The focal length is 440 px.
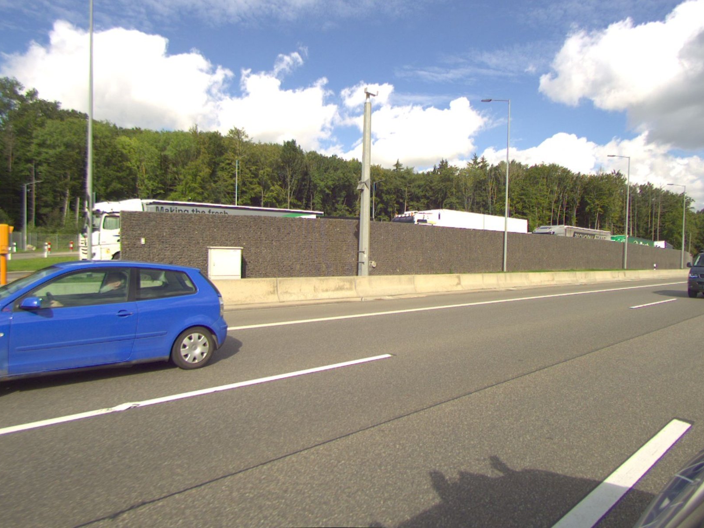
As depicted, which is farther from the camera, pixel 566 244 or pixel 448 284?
pixel 566 244

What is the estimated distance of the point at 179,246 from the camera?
17.3 metres

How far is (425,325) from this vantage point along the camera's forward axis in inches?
390

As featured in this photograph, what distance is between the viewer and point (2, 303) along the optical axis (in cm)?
492

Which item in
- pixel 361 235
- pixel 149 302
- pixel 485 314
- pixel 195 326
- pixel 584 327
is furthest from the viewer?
pixel 361 235

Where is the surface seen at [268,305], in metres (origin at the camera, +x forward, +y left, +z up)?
(13.24, 2.56, -1.21)

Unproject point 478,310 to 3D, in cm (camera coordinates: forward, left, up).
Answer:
(1299, -369, -133)

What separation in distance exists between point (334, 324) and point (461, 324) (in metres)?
2.98

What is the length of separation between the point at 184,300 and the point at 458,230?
935 inches

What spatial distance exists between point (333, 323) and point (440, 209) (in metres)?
23.7

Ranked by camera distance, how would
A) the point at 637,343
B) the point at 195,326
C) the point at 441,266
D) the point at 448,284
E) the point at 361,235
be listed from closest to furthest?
1. the point at 195,326
2. the point at 637,343
3. the point at 361,235
4. the point at 448,284
5. the point at 441,266

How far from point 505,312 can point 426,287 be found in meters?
6.85

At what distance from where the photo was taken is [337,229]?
69.2 feet

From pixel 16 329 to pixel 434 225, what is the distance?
76.3ft

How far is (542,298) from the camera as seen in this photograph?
58.2ft

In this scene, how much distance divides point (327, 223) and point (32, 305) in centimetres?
1637

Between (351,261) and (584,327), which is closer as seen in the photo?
(584,327)

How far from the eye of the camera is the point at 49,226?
70670 millimetres

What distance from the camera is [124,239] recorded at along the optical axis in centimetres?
1636

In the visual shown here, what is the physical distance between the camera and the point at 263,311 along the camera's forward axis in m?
12.2

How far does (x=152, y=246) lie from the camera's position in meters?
16.8

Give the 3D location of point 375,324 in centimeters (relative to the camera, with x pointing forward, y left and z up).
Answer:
(997, -54, -132)

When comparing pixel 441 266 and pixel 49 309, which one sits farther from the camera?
pixel 441 266
